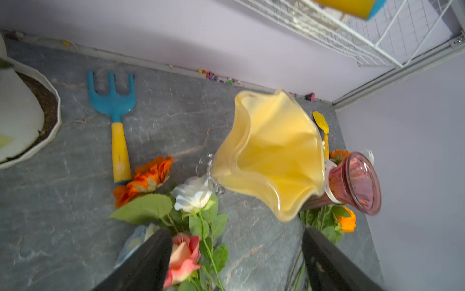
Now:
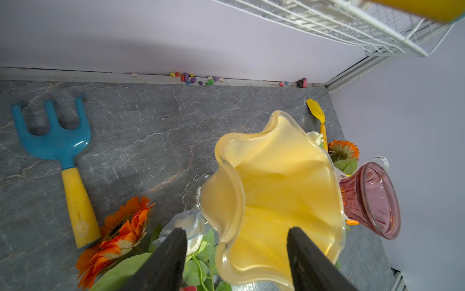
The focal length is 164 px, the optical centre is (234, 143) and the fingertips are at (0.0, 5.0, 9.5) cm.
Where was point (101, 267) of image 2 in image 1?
[133, 194]
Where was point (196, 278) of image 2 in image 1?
[199, 233]
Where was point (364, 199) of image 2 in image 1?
[348, 179]
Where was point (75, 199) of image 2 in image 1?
[118, 145]
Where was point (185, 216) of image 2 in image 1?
[197, 178]
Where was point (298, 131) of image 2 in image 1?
[294, 104]
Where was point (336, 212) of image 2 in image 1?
[319, 170]
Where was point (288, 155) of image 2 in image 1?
[286, 125]
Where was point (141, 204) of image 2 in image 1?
[166, 158]
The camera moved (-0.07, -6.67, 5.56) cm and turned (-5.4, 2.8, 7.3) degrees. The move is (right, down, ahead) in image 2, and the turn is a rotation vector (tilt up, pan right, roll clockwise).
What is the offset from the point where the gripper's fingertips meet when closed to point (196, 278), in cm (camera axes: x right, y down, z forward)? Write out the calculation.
Match in image 1: (199, 233)
Lens distortion: small
With the camera's turn undone = (199, 233) rotated by (5.4, -2.8, -7.3) degrees = (203, 219)
Shift in y = 219 - 278 = -59 px
Pixels from centre = 219 - 143 = 76 px
Depth = (focal length * move down - pixels from centre * move ahead) / shift = (164 * (-6.67) - 76 * 5.56) / (-59) = (-1093.88 - 422.56) / (-59) = -1516.44 / (-59) = 25.7 cm
Right of the camera: about -6.0 cm
Down from the camera: about 20.0 cm
Offset = (right, down, depth) - fingertips = (-6.0, 20.0, 25.7) - (0.0, 5.0, 9.5) = (-6.0, 15.0, 16.2) cm
If I closed now, would that point be between the fingertips? no
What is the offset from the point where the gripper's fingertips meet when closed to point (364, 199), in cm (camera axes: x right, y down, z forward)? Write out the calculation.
Match in image 1: (348, 179)
Lens distortion: small
With the camera's turn undone = (348, 179) rotated by (5.4, -2.8, -7.3) degrees = (338, 149)
Shift in y = 149 - 199 = -50 px
Pixels from centre = 149 - 143 = 6 px
Depth = (focal length * move down - pixels from centre * move ahead) / shift = (164 * (-6.67) - 6 * 5.56) / (-50) = (-1093.88 - 33.36) / (-50) = -1127.24 / (-50) = 22.5 cm
Right of the camera: about 17.9 cm
Down from the camera: about 7.2 cm
Offset = (right, down, depth) - fingertips = (17.9, 7.2, 22.5) - (0.0, 5.0, 9.5) = (17.9, 2.2, 13.0) cm
If I closed now, would that point be between the fingertips? no
